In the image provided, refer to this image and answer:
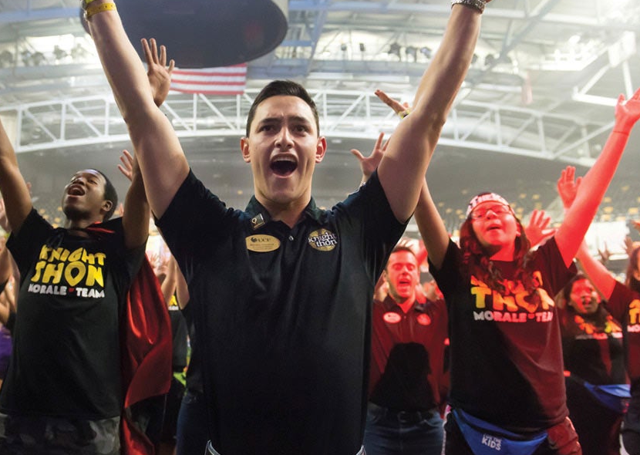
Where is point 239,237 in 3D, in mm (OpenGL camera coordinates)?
(-175, -20, -1243)

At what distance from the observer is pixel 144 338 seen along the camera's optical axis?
2.17 meters

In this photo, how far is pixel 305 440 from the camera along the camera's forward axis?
1128mm

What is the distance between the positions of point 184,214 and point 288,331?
325 mm

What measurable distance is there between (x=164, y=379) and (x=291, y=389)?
1.22 metres

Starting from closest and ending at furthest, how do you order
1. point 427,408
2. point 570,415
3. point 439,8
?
point 427,408 → point 570,415 → point 439,8

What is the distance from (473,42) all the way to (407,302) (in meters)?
2.28

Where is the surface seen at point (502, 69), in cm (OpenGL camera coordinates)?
(342, 298, -1107)

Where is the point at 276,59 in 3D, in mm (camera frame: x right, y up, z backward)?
(-789, 3023, -10245)

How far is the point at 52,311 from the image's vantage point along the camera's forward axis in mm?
1991

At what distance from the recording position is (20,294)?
2077mm

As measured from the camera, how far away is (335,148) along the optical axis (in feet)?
49.7

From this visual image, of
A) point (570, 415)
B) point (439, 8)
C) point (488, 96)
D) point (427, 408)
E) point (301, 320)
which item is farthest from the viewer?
point (488, 96)

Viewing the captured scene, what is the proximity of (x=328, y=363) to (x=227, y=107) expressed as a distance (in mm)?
13577

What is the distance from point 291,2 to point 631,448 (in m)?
6.50

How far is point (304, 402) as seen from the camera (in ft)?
3.71

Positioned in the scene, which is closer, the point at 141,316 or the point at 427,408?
the point at 141,316

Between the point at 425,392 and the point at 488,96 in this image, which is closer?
the point at 425,392

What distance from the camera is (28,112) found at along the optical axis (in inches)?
473

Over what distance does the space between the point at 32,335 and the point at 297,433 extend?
128cm

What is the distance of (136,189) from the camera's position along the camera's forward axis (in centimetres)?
213

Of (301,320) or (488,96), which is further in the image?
(488,96)

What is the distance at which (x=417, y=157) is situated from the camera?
1.25 m
